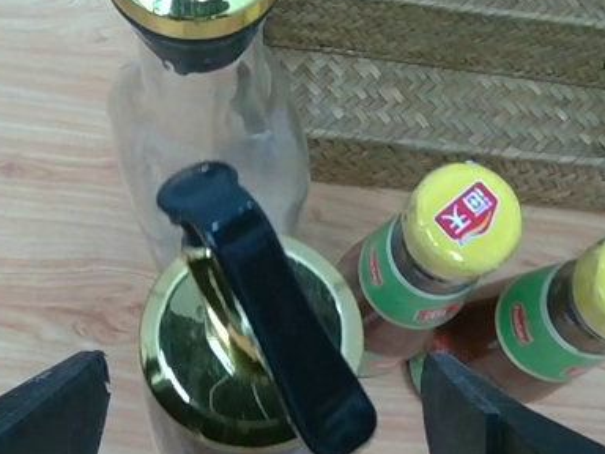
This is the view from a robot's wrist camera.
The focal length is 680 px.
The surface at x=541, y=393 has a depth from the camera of 10.3in.
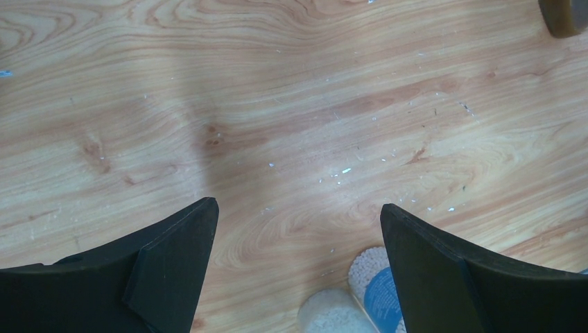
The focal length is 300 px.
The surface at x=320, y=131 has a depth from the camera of 10.6in.
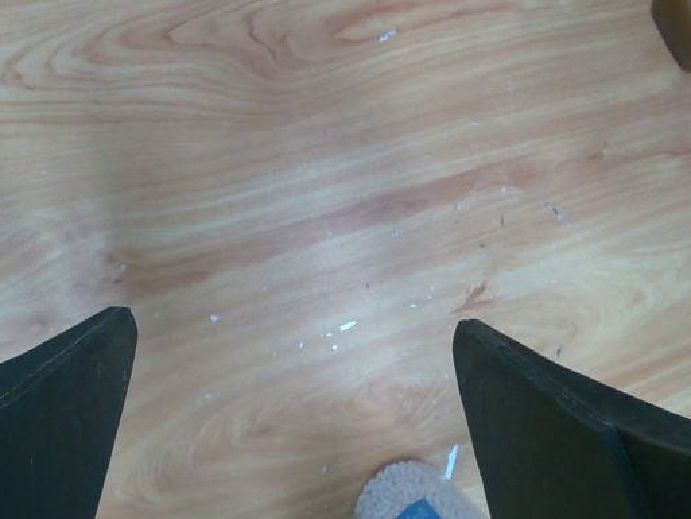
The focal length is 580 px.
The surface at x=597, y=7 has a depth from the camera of 13.4in.
